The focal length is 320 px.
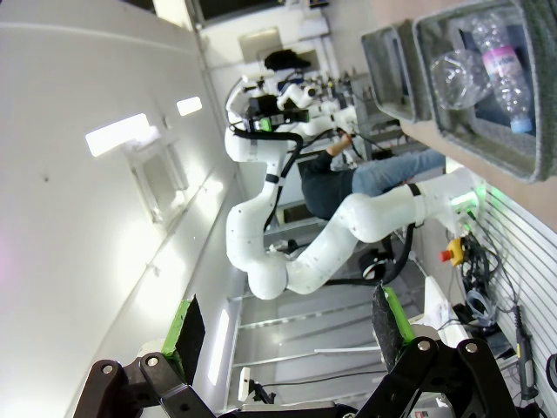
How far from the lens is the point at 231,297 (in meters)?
4.003

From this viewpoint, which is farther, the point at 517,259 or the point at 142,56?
the point at 142,56

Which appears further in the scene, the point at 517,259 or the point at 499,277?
the point at 499,277

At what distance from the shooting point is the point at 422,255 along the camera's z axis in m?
3.786

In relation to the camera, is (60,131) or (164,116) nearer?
(60,131)

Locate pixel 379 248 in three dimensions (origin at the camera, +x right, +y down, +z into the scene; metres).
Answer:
(1.381, 0.429, 4.052)

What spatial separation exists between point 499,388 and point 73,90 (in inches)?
105.14

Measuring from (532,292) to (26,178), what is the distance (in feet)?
7.450

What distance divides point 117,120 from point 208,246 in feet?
6.075

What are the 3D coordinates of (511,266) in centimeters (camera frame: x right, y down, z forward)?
(61.3, 13.2, 65.8)

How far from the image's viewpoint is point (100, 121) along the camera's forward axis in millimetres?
2251

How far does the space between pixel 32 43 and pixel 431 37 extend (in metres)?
2.381

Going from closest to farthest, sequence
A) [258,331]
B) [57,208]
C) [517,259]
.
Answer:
[517,259], [57,208], [258,331]

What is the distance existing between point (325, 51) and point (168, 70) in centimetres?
286.1

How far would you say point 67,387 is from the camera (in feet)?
4.289

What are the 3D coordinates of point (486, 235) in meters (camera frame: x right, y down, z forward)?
(0.589, 0.054, 0.749)

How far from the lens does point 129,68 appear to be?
2824mm

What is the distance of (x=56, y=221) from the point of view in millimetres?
1617

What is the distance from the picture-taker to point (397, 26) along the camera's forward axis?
20.23 inches

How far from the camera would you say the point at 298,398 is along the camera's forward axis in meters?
3.022

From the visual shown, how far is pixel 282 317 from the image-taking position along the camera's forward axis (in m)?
3.963

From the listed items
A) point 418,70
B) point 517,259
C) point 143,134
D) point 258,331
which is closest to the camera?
point 418,70

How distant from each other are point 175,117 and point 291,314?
2.935 m
